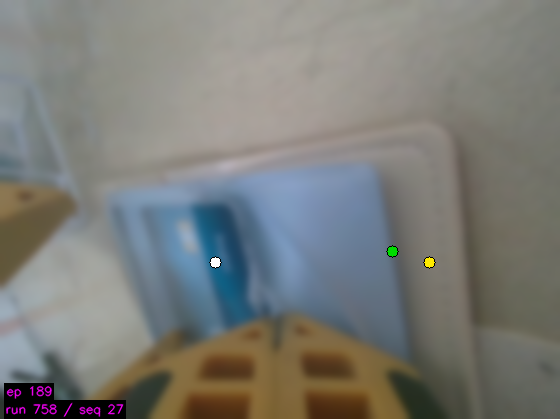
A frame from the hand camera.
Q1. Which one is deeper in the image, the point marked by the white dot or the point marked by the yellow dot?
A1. the point marked by the white dot

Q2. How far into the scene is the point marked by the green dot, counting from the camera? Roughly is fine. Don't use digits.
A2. seventy-seven millimetres

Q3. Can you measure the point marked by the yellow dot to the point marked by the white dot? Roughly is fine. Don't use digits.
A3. sixty-four millimetres

